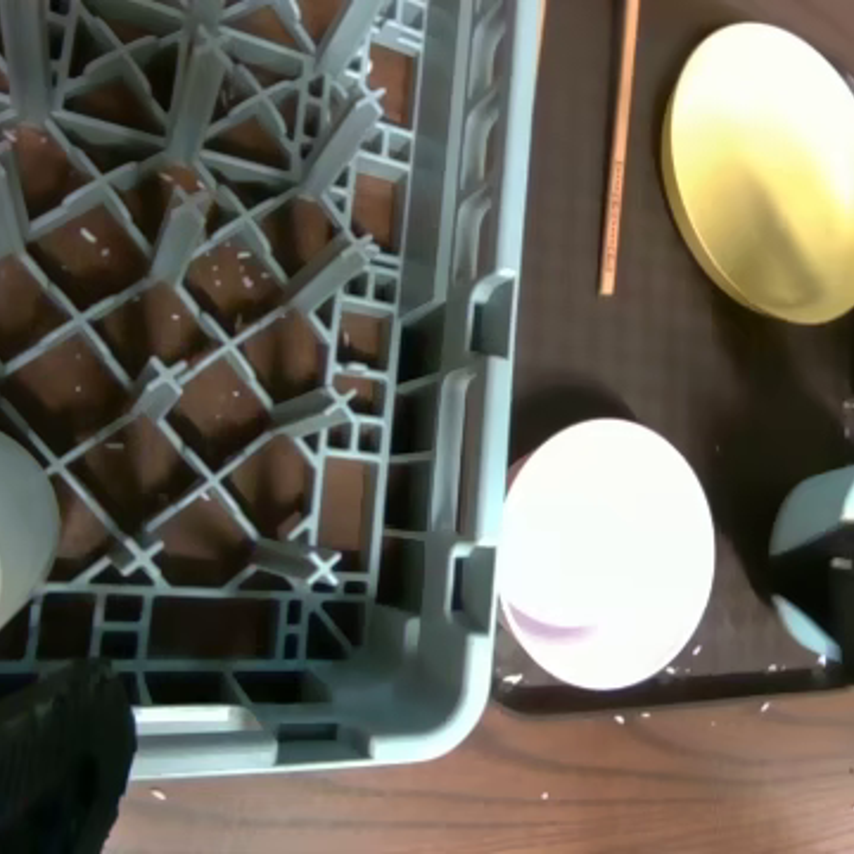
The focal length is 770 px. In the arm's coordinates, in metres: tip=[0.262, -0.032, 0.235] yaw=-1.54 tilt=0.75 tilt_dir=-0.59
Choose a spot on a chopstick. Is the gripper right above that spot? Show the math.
Chopstick: at (613, 245)
Going straight down, the gripper lands at: (198, 584)
Offset right in the picture ~ 0.200 m
Offset up in the picture ~ 0.174 m
Picture right, in the arm's axes = (cos(yaw), sin(yaw)) = (cos(-1.54), sin(-1.54)) = (0.031, -1.000)
Picture up, in the arm's axes = (-sin(yaw), cos(yaw)) = (1.000, 0.031)
Move = offset right * picture right + offset up * picture up = 0.200 * (0.031, -1.000) + 0.174 * (1.000, 0.031) = (0.180, -0.195) m
Goal = tip + move = (0.262, -0.032) + (0.180, -0.195) = (0.442, -0.227) m
Length of the move = sqrt(0.180**2 + (-0.195)**2) = 0.265 m
Lined up (within 0.02 m)? 0.265 >= 0.02, so no
